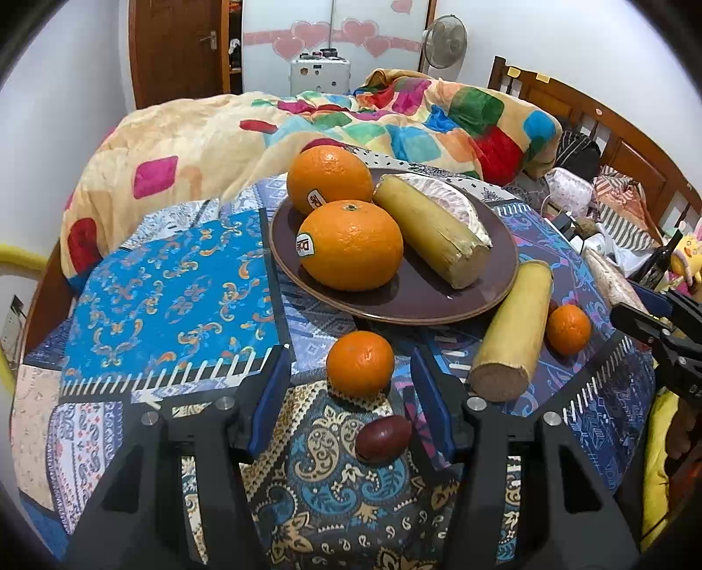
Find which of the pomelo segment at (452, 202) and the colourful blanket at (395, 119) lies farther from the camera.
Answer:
colourful blanket
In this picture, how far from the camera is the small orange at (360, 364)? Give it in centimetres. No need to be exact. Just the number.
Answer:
12
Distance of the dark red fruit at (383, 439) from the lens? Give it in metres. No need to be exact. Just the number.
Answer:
0.10
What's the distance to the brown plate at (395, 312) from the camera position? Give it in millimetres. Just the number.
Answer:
148
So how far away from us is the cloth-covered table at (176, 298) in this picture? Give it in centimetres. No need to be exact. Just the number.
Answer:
16
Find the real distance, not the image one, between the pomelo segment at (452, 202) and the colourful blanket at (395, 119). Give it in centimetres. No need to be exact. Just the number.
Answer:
46
